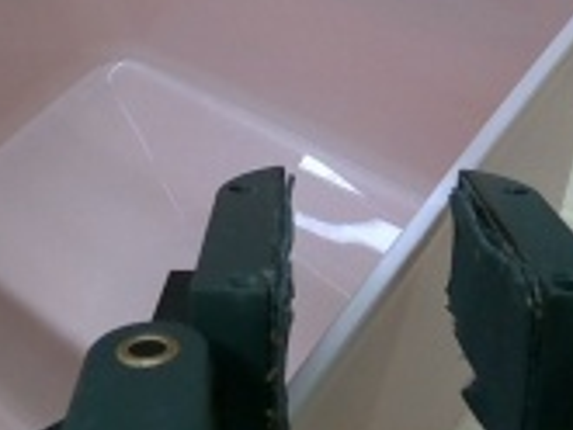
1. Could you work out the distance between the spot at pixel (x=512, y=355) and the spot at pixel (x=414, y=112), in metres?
around 0.165 metres
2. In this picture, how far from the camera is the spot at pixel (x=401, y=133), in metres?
around 0.246 metres
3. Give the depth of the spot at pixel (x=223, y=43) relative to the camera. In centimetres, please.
around 27.6 centimetres
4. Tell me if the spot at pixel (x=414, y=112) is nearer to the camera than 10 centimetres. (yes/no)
no
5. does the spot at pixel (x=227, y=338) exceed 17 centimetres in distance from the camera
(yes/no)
no
